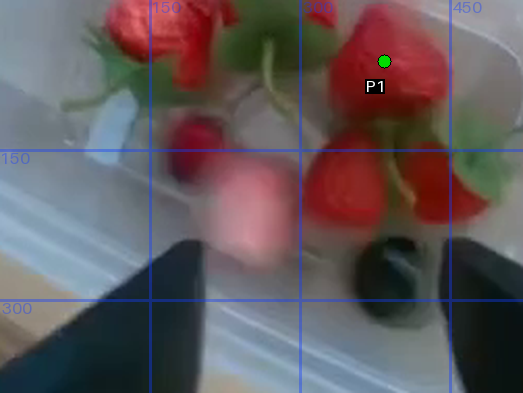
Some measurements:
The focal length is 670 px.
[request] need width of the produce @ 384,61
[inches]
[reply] 1.2 inches.
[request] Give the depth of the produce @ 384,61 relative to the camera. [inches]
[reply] 6.8 inches.
